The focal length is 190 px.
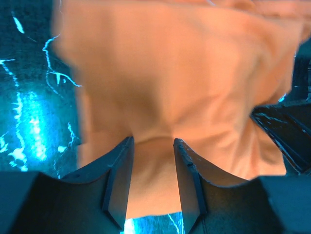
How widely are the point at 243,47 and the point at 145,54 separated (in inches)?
3.69

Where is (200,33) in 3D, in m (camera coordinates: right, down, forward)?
(0.038, -0.072, 0.160)

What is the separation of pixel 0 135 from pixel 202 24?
0.18 metres

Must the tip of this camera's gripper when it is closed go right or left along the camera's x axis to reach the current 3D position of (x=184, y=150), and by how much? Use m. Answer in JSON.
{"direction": "right", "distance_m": 0.019}

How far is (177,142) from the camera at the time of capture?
132 mm

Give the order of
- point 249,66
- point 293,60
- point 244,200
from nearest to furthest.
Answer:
point 244,200, point 249,66, point 293,60

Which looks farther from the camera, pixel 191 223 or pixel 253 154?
pixel 253 154

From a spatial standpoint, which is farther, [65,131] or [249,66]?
[249,66]

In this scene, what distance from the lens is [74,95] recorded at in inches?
5.96

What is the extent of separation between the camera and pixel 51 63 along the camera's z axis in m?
0.14

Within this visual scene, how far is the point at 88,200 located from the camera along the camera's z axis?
0.173 ft

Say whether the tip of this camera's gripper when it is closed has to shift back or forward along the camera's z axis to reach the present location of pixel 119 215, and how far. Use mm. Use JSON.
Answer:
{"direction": "back", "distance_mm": 55}

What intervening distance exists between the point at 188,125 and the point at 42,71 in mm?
125

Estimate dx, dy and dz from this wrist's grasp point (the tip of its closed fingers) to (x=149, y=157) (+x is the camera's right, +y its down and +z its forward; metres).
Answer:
(-0.004, 0.013, 0.013)

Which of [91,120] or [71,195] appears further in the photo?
[91,120]

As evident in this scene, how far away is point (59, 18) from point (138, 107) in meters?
0.09

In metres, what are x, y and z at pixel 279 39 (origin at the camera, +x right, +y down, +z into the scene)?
(0.121, -0.078, 0.184)

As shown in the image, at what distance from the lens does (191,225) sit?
80mm

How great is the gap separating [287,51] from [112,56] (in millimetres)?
180

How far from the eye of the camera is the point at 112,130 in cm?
15.9

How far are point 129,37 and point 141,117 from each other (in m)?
0.06

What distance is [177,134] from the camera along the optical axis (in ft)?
0.56

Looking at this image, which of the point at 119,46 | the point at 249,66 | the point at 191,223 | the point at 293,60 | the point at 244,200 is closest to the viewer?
the point at 244,200

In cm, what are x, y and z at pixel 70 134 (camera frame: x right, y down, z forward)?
(-7.1, 1.3, 15.6)

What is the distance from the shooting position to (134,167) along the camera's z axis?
0.524 ft

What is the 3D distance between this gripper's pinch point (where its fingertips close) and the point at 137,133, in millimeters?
20

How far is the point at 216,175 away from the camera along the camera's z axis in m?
0.08
